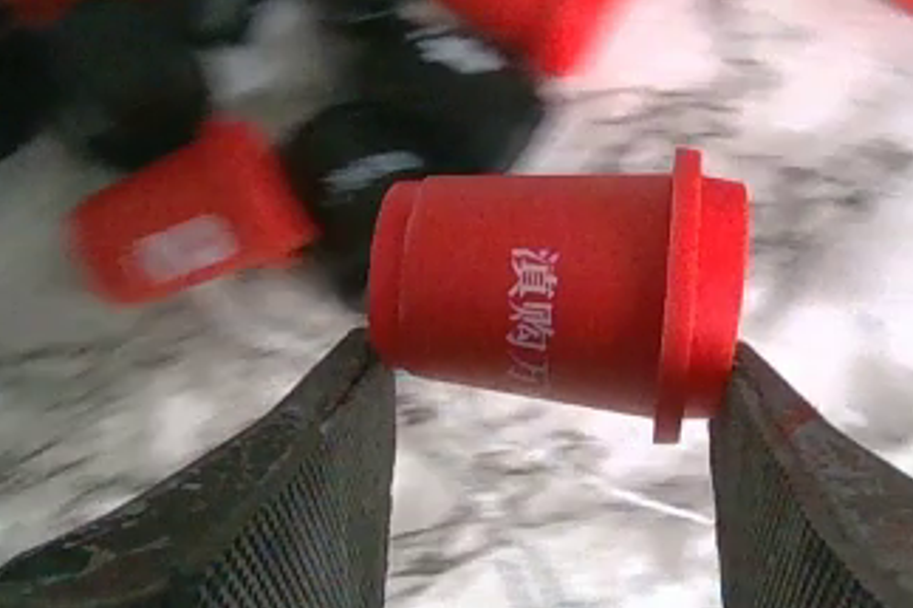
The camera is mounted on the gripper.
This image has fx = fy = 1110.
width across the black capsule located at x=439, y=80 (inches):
1
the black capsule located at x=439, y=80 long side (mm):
46
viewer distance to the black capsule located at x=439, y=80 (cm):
25
